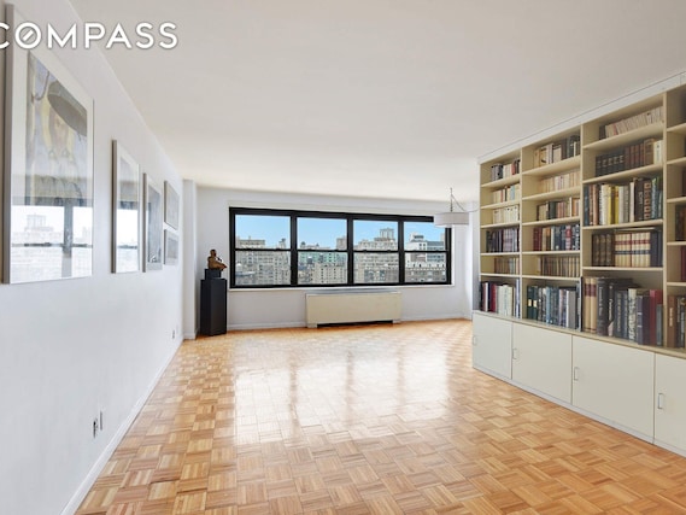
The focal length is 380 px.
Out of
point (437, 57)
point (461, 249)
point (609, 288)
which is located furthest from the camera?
point (461, 249)

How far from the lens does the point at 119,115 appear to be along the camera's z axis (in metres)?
2.84

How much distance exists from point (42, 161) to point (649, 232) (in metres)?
3.81

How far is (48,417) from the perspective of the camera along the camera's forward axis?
172cm

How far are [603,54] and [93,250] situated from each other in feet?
10.9

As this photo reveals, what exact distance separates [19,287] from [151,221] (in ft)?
7.85

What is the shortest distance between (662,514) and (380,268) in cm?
667

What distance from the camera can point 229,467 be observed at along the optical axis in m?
2.38

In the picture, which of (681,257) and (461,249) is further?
(461,249)

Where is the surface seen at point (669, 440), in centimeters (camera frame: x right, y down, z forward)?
(220, 123, 254)

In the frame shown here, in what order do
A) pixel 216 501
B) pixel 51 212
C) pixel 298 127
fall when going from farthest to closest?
pixel 298 127
pixel 216 501
pixel 51 212

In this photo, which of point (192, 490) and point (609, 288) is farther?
point (609, 288)

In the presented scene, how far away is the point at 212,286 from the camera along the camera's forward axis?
660cm

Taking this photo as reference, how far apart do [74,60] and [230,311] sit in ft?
18.7

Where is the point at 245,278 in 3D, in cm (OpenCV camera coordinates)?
(-190, 40, 747)

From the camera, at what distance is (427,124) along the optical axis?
12.0 feet

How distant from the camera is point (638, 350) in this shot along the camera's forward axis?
274 cm

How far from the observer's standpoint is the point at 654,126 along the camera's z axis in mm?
2804

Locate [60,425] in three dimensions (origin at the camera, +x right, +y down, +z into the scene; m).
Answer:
(-1.34, 0.80, 1.84)

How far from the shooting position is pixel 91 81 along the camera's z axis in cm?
226

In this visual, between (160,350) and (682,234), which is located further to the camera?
(160,350)

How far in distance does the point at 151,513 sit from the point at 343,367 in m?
2.93

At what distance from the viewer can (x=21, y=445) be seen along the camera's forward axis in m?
1.50
